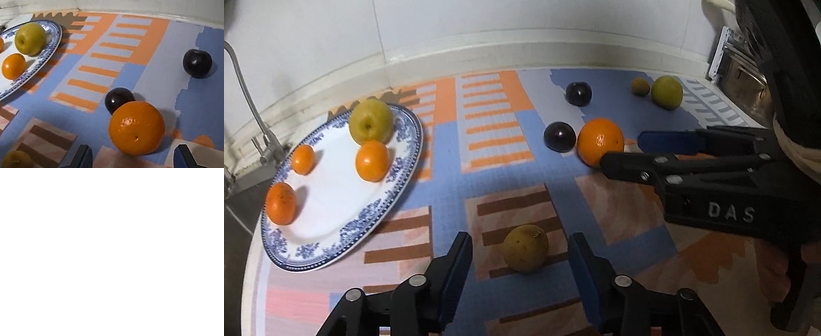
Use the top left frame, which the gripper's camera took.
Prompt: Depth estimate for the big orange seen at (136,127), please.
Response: about 0.132 metres

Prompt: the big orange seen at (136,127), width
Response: about 0.040 metres

